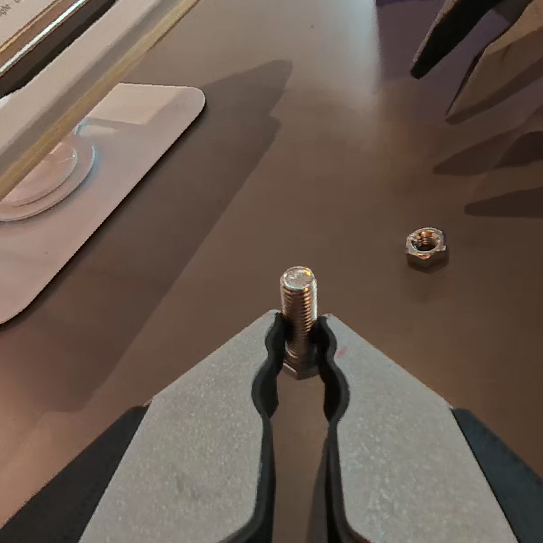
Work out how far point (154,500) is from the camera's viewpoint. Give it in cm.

7.2 centimeters

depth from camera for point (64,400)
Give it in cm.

22.9 centimeters

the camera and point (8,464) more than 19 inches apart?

nope

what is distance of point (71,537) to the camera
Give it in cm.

6.6 centimeters

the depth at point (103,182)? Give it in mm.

344 millimeters

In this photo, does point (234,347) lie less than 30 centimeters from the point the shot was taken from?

yep

